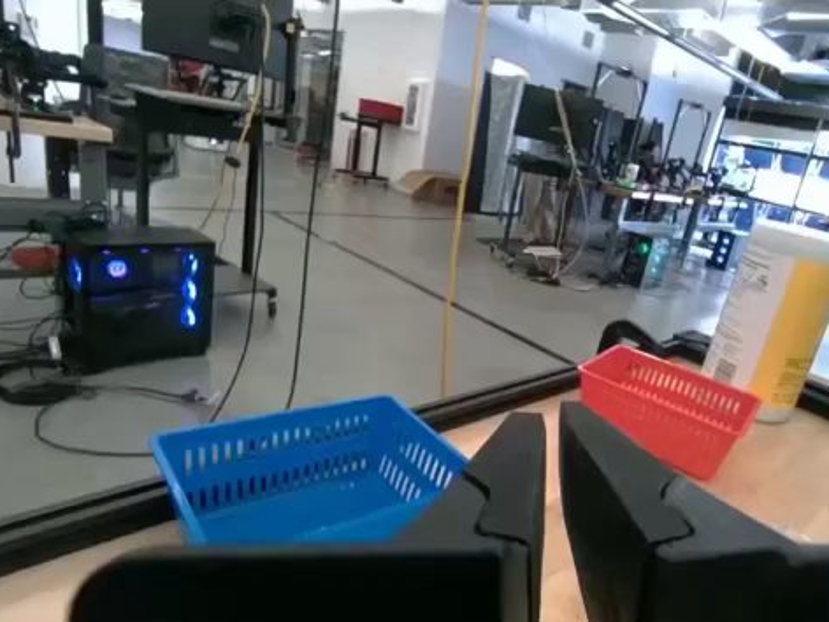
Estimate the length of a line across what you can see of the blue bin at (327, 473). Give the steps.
Real size ≈ 15.5 cm
Edges: (173, 502), (459, 454)
Apparent size = sqrt((459 - 173)^2 + (502 - 454)^2) = 290 px
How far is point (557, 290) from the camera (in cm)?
416.6
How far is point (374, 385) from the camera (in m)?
2.346
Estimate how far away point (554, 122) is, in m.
3.988
